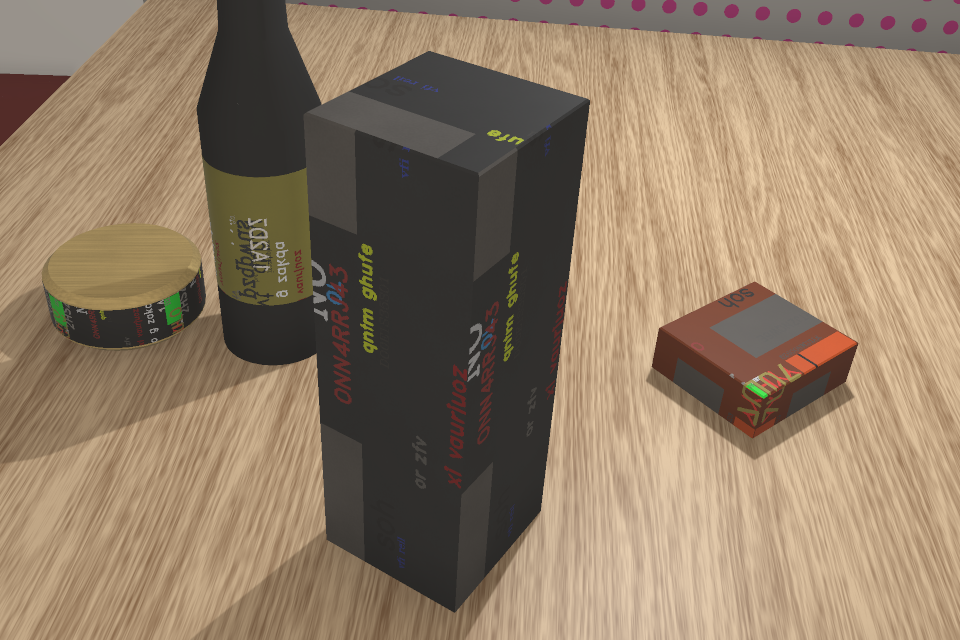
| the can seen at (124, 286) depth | 21.9 inches |
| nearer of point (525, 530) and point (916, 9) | point (525, 530) |
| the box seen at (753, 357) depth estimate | 21.4 inches |
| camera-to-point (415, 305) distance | 14.1 inches |
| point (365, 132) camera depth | 13.1 inches |
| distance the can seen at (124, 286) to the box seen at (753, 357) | 13.2 inches |
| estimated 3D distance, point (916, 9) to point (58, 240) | 31.0 inches |
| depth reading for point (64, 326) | 22.1 inches |
